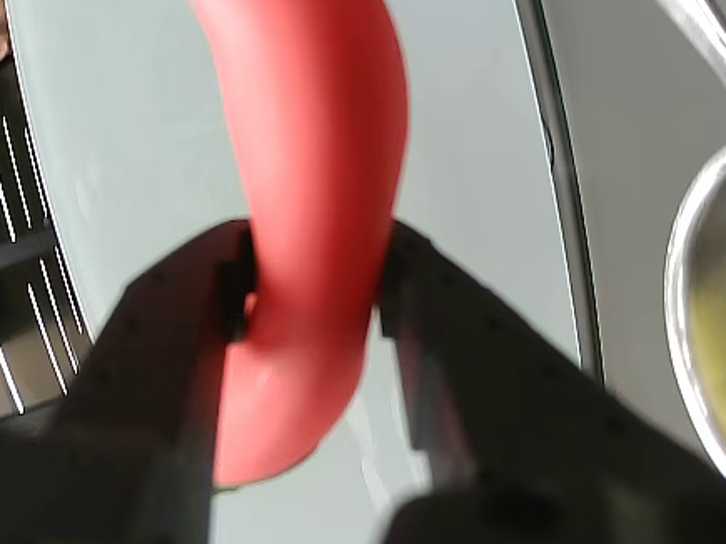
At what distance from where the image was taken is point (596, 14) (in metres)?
0.46

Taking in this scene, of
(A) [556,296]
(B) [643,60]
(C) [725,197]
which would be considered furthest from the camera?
(A) [556,296]

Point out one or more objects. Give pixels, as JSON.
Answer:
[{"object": "red chilli", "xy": [301, 105]}]

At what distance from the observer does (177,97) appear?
468mm

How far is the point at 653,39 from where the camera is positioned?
41.5cm

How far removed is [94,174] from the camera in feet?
1.55

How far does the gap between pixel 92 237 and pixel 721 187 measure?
1.338 feet

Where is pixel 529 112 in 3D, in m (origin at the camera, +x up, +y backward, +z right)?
(0.128, -0.556, 0.133)

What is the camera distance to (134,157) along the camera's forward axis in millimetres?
476

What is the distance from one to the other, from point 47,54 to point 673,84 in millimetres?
412

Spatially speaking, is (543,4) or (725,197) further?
(543,4)

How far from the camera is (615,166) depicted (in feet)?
1.66

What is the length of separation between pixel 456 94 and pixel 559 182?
11.1 cm

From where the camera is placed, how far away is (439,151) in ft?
1.81

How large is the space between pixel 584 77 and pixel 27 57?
15.84 inches

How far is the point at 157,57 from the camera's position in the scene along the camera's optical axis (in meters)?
0.45

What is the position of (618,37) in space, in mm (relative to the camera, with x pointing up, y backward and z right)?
(163, -451, 174)

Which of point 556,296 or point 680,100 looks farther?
point 556,296
